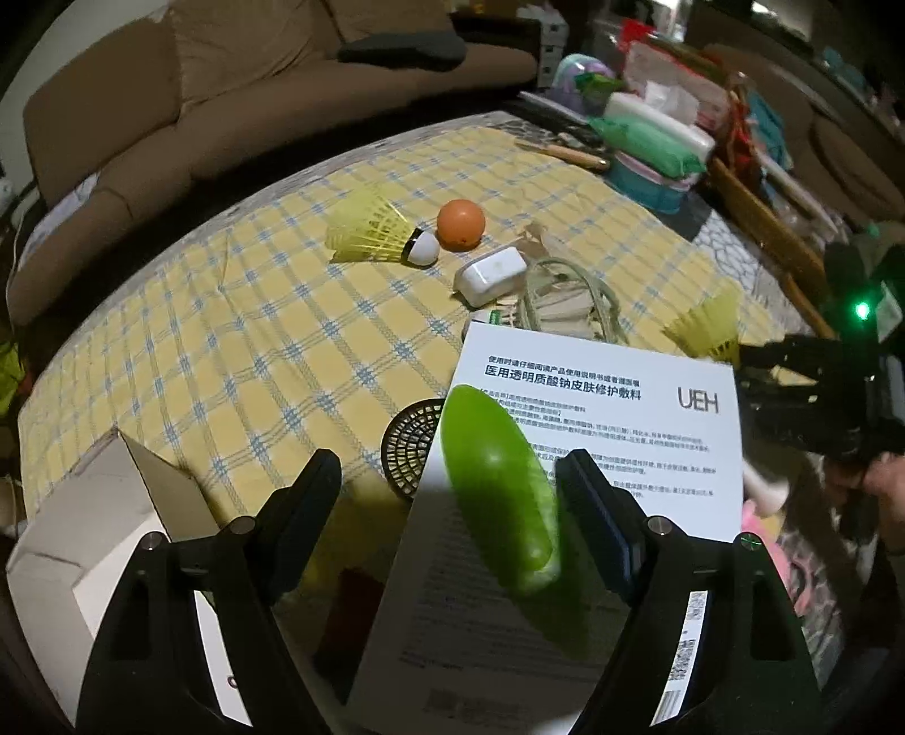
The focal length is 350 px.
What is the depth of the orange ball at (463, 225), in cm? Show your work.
True size ≈ 3.8 cm
Endpoints: (436, 225), (486, 225)
Size in the image = 486 − 436 = 50 px
Distance from the camera = focal length × true size ÷ size in the image = 350 × 3.8 ÷ 50 = 26.6 cm
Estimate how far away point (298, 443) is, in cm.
17.8
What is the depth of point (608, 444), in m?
0.117
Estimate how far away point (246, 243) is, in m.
0.266
